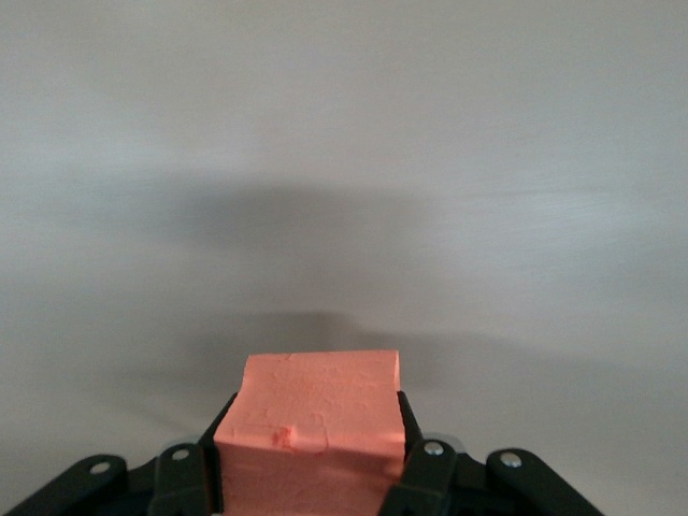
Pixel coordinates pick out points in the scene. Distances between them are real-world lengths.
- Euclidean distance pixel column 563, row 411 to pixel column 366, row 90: 20.7 centimeters
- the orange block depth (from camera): 12.5 centimeters
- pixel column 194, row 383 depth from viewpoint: 25.3 centimeters
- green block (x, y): Not visible
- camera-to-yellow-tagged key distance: No yellow-tagged key in view
